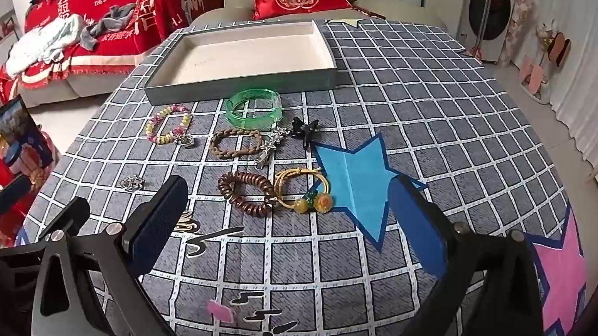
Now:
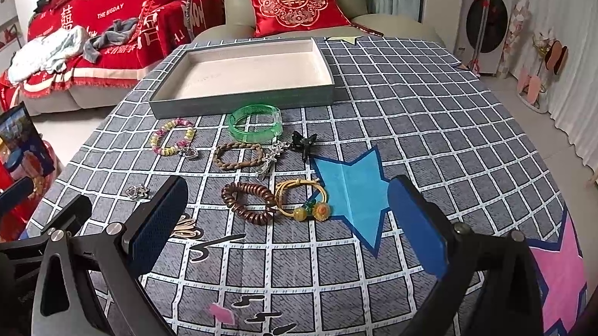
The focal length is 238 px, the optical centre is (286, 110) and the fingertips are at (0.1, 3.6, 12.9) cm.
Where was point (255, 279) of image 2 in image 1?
[254, 275]
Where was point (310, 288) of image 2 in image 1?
[312, 284]
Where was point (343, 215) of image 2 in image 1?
[345, 207]
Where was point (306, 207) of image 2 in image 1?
[307, 199]
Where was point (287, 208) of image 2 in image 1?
[287, 199]
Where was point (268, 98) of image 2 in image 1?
[267, 82]
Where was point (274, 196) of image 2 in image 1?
[274, 186]
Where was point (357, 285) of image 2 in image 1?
[360, 281]
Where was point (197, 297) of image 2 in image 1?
[194, 294]
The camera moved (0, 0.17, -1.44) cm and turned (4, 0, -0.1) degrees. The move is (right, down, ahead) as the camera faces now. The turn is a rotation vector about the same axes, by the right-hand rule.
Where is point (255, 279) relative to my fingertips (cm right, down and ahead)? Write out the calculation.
In image 1: (254, 275)
Lens distortion: too large to triangulate
Depth by eye ≈ 16.1 cm
Right of the camera ≈ -2.6 cm
Down from the camera ≈ 14.2 cm
Offset = (right, down, depth) − fingertips = (-2.6, 14.2, 16.1) − (0.1, 3.6, 12.9) = (-2.7, 10.6, 3.2) cm
Would the fingertips close on that exact spot? no
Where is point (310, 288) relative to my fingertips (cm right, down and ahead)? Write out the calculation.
In image 1: (312, 284)
Lens distortion: noticeable, but triangulation still works here
Corrected for the turn = (312, 284) rotated by (-4, 0, 0.1) degrees = (313, 311)
Parallax in y = 311 − 288 = 23 px
Pixels from centre = 311 − 110 = 201 px
Depth = (focal length × move down − pixels from centre × move ahead) / parallax = (238 × 0.17 − 201 × (-1.44)) / 23 = (40.46 − (-289.44)) / 23 = 329.9 / 23 = 14.3 cm
Right of the camera ≈ 1.8 cm
Down from the camera ≈ 13.5 cm
Offset = (right, down, depth) − fingertips = (1.8, 13.5, 14.3) − (0.1, 3.6, 12.9) = (1.7, 9.9, 1.4) cm
Would the fingertips close on that exact spot? no
